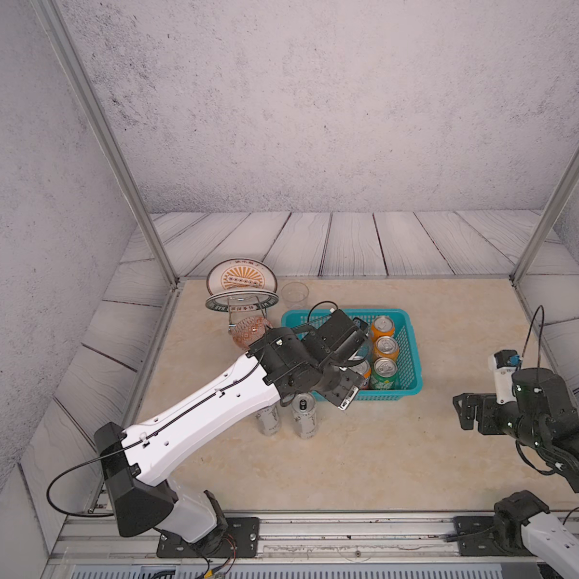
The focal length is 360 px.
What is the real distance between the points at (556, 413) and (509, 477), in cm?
40.8
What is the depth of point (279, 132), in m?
0.91
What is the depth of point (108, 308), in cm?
91.0
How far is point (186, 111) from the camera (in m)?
0.87
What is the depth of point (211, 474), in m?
0.83
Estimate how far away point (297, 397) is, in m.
0.80
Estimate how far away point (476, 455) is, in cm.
85.7
